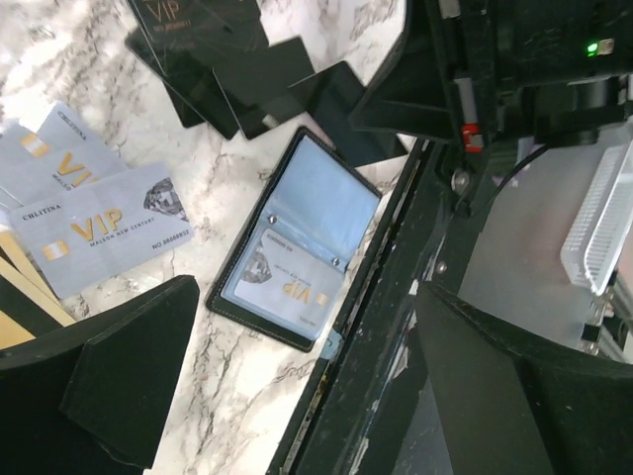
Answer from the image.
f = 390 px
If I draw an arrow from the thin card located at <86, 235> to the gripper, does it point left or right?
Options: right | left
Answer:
right
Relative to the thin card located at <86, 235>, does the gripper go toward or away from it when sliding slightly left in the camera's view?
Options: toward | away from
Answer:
toward
